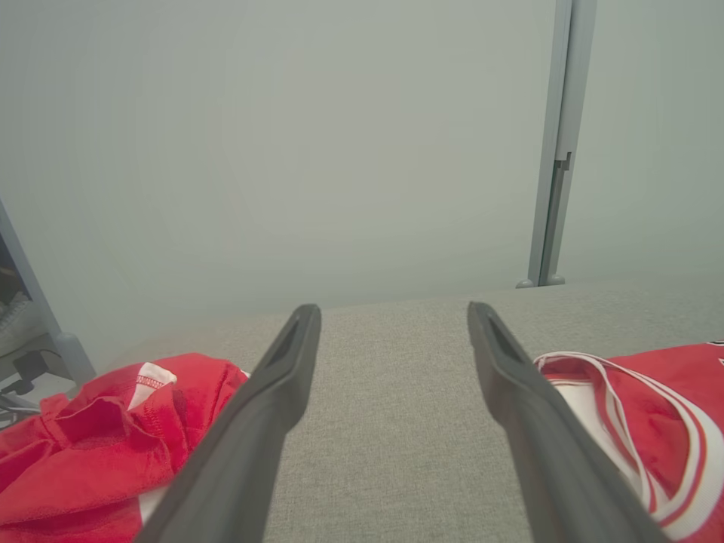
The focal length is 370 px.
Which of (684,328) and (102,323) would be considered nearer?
(684,328)

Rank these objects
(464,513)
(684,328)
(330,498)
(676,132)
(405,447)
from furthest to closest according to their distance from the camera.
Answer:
(676,132) → (684,328) → (405,447) → (330,498) → (464,513)

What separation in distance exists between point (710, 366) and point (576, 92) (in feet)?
1.909

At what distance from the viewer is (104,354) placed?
798 millimetres

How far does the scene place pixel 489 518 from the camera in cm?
20.4

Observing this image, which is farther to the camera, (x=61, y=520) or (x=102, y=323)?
(x=102, y=323)

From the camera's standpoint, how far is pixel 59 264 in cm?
71.9

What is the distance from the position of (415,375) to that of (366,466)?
0.099m

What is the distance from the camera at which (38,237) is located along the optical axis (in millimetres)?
697

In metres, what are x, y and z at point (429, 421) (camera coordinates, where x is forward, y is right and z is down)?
(0.276, 0.052, 0.116)

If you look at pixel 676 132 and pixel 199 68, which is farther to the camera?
pixel 676 132

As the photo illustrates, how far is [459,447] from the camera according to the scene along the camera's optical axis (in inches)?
9.84

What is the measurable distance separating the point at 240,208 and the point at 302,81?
0.241 meters

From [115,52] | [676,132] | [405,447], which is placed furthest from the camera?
[676,132]

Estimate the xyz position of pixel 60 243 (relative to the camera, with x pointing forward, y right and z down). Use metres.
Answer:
(0.705, -0.538, -0.049)

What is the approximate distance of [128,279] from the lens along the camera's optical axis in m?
0.737

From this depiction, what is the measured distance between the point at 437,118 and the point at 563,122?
24.4cm

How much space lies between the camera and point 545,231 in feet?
2.452

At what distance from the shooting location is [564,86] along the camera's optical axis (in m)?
0.642

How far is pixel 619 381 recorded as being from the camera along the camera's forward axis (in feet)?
0.783

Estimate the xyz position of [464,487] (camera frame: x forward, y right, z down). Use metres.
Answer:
(0.223, 0.065, 0.138)

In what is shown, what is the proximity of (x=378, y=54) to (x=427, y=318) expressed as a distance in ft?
1.473

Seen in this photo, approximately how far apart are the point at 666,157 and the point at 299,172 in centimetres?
72.4
